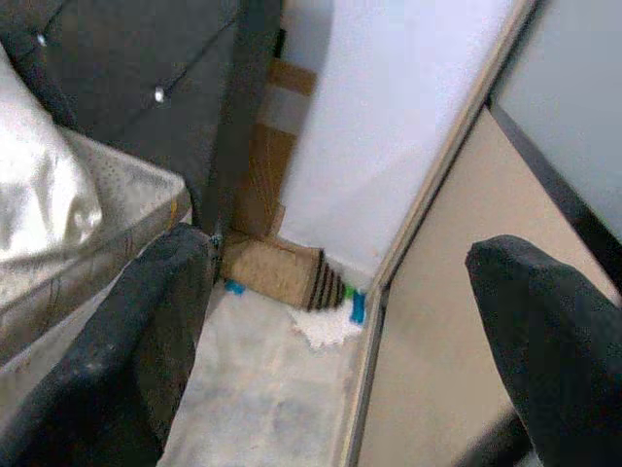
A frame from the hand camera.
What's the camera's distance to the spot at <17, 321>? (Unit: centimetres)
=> About 47.2 centimetres
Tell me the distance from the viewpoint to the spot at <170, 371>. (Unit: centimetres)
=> About 7.2 centimetres
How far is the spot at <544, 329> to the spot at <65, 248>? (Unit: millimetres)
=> About 588 millimetres
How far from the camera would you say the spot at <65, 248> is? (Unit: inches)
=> About 20.7 inches
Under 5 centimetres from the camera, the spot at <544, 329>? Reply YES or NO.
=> NO
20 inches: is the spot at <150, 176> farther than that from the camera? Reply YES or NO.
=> YES
